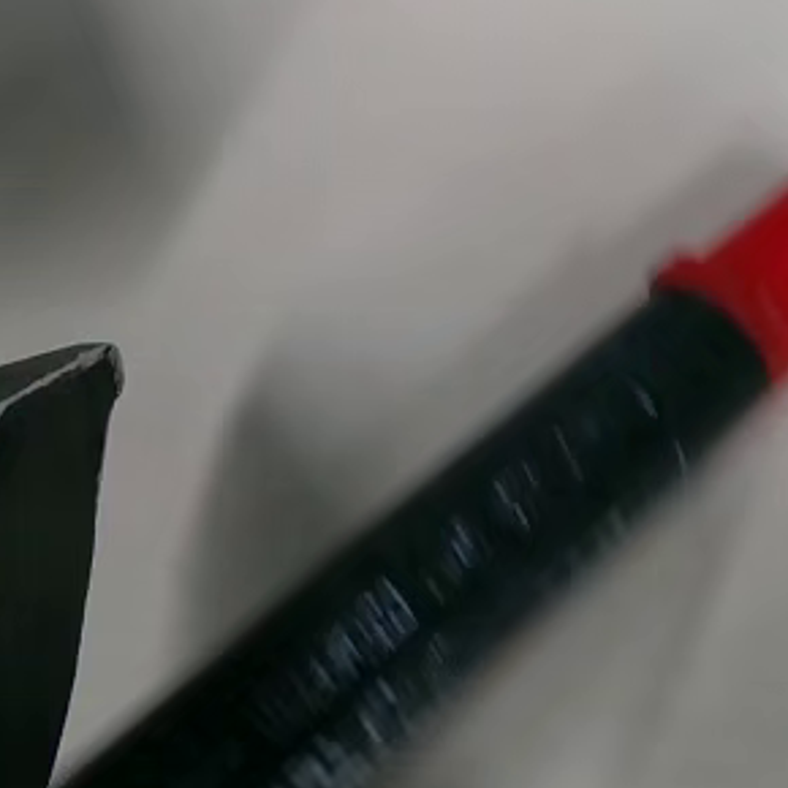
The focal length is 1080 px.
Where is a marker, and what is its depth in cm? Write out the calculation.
Location: (321, 691)
Opposite edges: (425, 486), (533, 612)
Apparent span = √((533 - 425)² + (612 - 486)²) = 166 px
Actual span ≈ 1.7 cm
Distance = focal length · actual span / apparent span = 1080 · 1.7 / 166 = 11.1 cm
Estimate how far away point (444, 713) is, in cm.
11.3
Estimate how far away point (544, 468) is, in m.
0.115
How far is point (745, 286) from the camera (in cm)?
12.7
